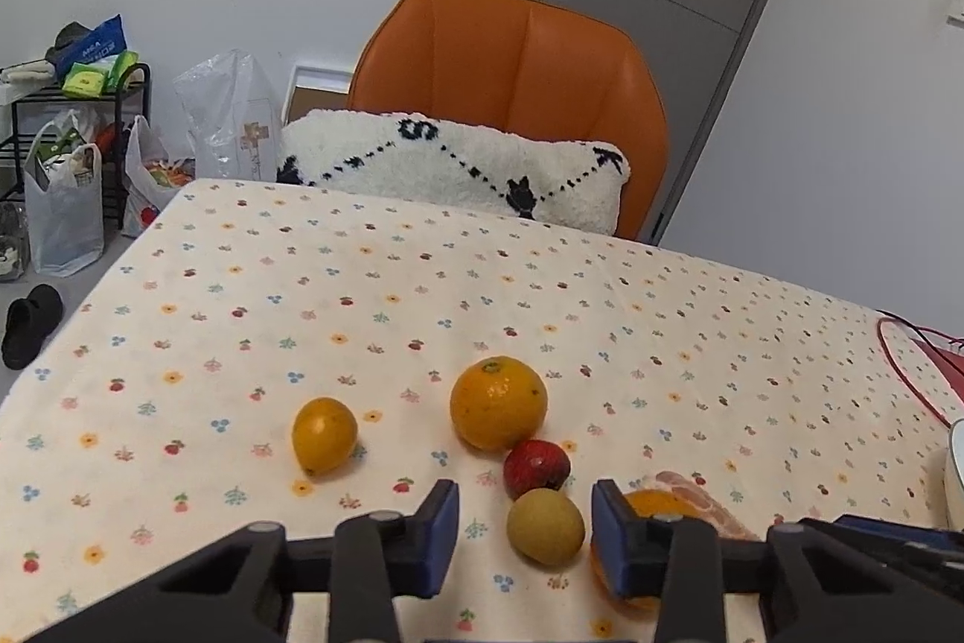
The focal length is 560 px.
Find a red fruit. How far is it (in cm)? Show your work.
Location: (536, 468)
Endpoints: (503, 474), (569, 458)
Apparent span = sqrt((569 - 503)**2 + (474 - 458)**2) = 68 px
Actual span ~ 2.6 cm
Distance from the camera = focal length * actual span / apparent span = 560 * 2.6 / 68 = 21.4 cm
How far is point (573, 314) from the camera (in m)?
0.330
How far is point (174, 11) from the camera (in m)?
1.179
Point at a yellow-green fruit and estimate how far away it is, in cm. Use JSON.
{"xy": [545, 525], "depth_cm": 18.3}
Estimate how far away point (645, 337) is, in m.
0.338
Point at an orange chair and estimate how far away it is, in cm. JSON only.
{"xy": [514, 58], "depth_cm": 74.2}
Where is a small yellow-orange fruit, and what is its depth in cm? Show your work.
Location: (324, 436)
Endpoints: (307, 402), (340, 469)
Apparent span = sqrt((340 - 307)**2 + (469 - 402)**2) = 75 px
Actual span ~ 2.7 cm
Distance from the camera = focal length * actual span / apparent span = 560 * 2.7 / 75 = 20.2 cm
